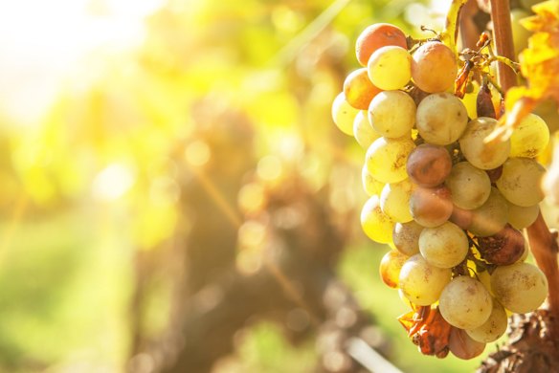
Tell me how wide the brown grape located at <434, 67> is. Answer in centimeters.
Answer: 1.4cm.
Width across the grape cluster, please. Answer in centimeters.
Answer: 5.9cm.
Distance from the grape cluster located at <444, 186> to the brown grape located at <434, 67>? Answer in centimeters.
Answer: 3.5cm.
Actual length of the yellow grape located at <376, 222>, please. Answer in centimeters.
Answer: 1.5cm.
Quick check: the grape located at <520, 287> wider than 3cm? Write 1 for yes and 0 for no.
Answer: 0
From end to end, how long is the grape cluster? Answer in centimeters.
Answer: 9.6cm.
